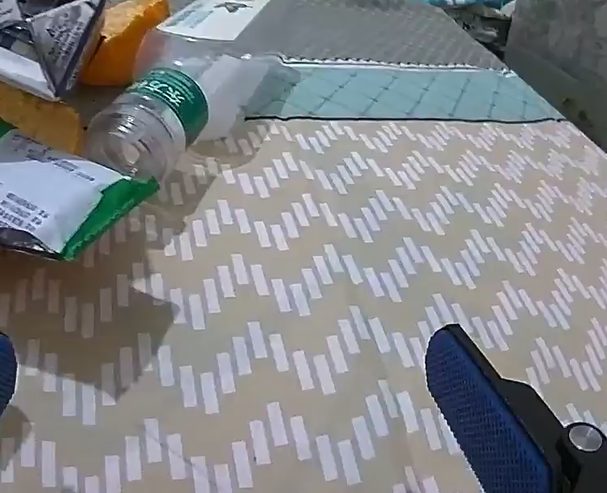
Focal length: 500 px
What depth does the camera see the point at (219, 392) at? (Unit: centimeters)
16.7 cm
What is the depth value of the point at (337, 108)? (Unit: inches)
12.6 in
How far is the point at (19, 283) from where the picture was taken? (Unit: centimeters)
17.6 cm
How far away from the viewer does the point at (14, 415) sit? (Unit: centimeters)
14.1 cm
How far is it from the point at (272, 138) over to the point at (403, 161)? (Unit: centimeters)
7.9 cm
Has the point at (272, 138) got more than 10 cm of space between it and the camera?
Yes
